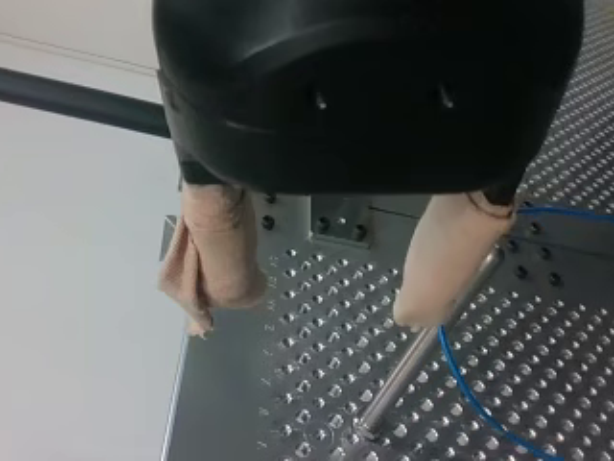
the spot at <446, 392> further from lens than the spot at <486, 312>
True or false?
false

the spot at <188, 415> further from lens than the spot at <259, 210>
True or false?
false

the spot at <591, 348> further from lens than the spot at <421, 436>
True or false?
true

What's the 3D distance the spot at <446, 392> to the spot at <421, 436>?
about 4.0 centimeters

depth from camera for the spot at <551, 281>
about 48.2 centimeters

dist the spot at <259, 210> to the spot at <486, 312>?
about 18.9 centimeters

